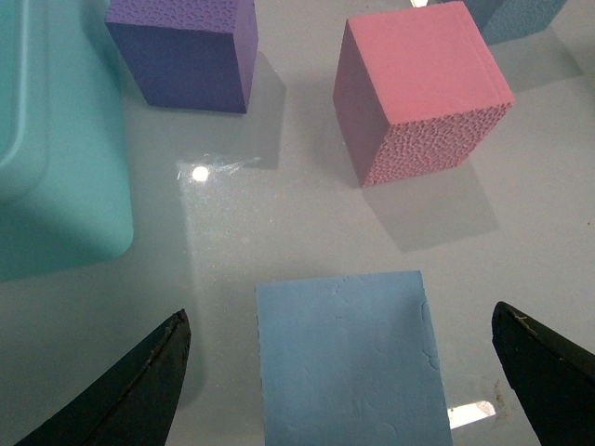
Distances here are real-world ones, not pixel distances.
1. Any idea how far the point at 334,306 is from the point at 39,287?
About 6.2 in.
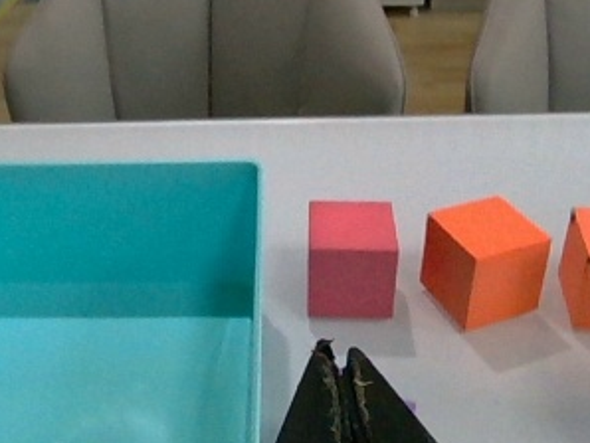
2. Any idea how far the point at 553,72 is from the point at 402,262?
About 19.8 in.
